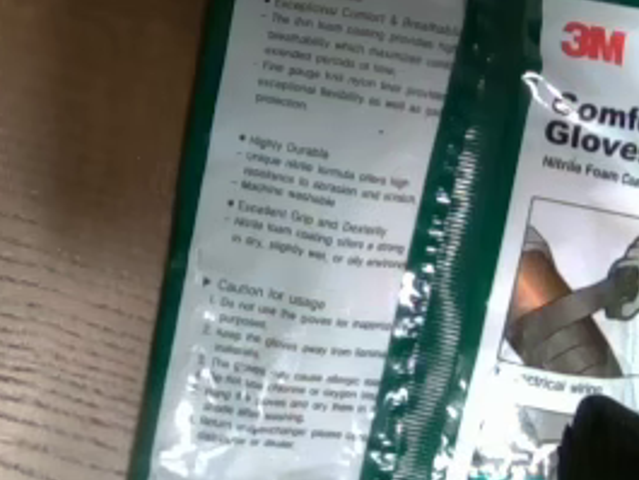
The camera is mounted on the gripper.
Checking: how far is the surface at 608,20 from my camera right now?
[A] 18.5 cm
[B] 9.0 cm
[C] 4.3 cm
A

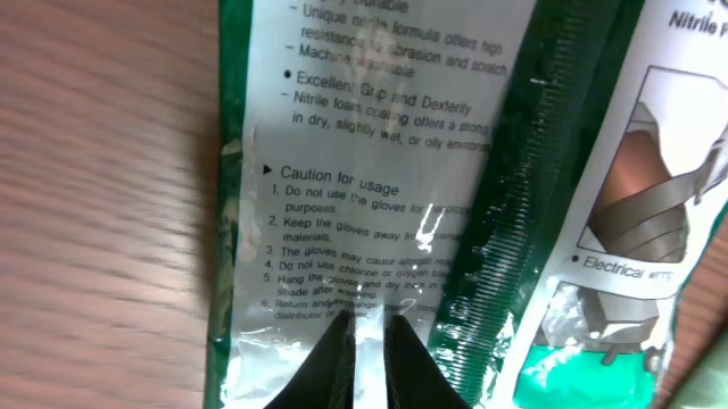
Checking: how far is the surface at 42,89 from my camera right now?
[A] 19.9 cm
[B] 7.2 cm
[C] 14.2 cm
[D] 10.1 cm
B

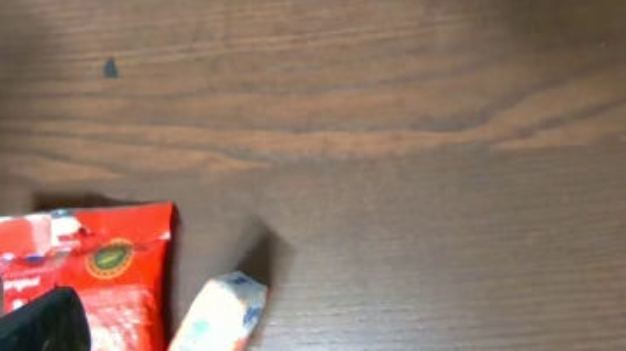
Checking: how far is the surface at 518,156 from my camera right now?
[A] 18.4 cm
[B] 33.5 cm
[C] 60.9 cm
B

